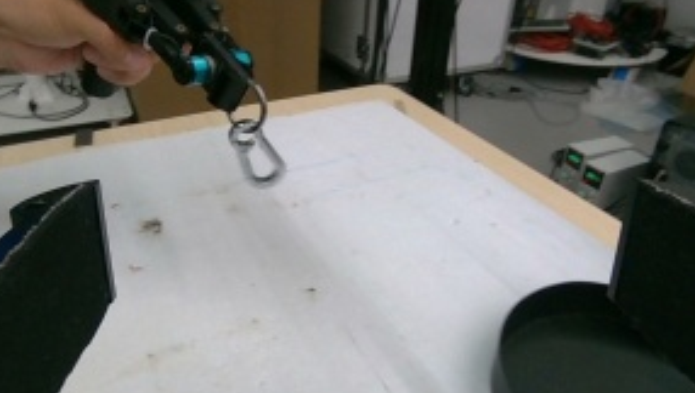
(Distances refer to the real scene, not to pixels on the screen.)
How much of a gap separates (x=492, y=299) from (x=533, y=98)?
240.6 cm

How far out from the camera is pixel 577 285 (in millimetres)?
360

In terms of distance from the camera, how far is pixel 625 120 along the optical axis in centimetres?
237.7

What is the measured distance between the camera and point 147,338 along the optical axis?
33.9cm

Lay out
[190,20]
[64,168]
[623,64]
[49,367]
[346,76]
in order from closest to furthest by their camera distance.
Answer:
[49,367] < [190,20] < [64,168] < [346,76] < [623,64]

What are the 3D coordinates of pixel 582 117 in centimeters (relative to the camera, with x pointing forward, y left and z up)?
(242.8, -103.7, 35.4)

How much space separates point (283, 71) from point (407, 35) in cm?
57.3

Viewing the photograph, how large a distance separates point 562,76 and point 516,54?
27.4cm

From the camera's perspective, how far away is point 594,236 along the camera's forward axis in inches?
18.27

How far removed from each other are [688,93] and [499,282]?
2.527 m

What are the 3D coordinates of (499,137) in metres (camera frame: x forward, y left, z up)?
(2.217, -0.617, 0.246)

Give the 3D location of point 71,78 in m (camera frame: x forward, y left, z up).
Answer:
(2.254, 1.238, 0.529)

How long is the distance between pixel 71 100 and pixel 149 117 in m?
0.378

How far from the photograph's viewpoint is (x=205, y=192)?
0.493 metres

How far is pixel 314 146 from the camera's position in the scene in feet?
1.919

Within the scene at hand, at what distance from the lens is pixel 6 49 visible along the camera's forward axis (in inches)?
11.98

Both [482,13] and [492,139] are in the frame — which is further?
[482,13]

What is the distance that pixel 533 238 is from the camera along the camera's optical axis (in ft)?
1.498

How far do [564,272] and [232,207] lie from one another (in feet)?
0.917

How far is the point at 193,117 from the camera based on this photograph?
678mm

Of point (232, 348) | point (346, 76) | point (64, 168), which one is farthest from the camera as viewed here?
point (346, 76)

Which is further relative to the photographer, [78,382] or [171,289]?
[171,289]

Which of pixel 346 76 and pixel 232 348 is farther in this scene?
pixel 346 76
